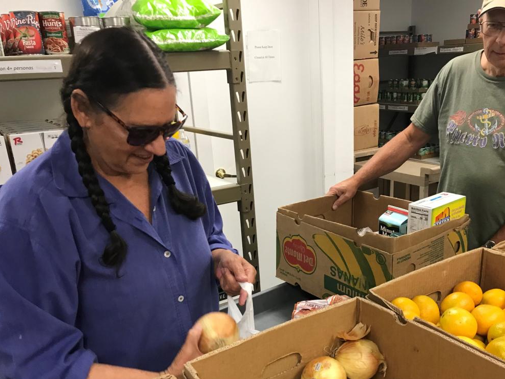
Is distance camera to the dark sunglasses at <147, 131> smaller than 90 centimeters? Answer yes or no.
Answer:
no
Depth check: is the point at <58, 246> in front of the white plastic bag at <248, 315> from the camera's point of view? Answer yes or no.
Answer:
yes
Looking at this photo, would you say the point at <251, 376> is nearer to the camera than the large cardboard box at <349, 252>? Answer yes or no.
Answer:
yes
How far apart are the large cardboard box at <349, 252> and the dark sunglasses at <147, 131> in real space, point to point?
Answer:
Best guess: 554 millimeters.
